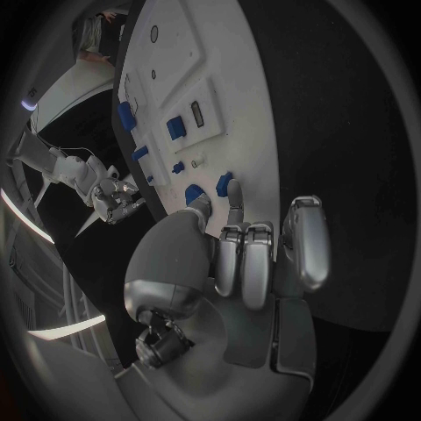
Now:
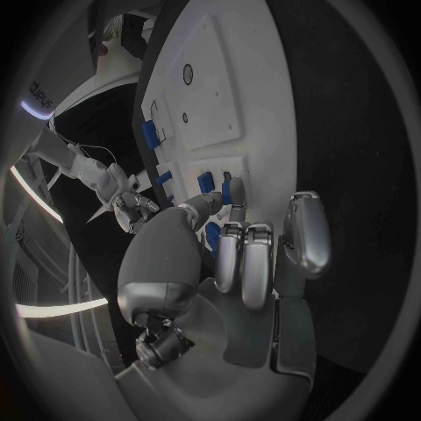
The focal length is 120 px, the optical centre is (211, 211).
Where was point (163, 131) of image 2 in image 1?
[136, 100]
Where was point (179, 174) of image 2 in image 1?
[155, 145]
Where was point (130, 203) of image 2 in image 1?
[108, 190]
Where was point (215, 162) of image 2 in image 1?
[182, 100]
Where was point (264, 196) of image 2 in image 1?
[236, 109]
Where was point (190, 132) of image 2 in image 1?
[159, 84]
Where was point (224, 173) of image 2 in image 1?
[192, 104]
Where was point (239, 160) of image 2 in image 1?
[203, 80]
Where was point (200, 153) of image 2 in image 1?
[170, 105]
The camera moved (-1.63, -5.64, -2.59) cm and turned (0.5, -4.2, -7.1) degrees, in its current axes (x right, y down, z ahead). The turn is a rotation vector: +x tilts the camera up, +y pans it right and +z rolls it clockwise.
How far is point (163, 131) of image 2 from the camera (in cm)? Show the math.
Same point in image 1: (136, 100)
Lens distortion: too large to triangulate
Depth by eye ≈ 18.9 cm
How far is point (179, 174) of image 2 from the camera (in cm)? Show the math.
Same point in image 1: (155, 145)
Lens distortion: too large to triangulate
Depth by eye ≈ 25.6 cm
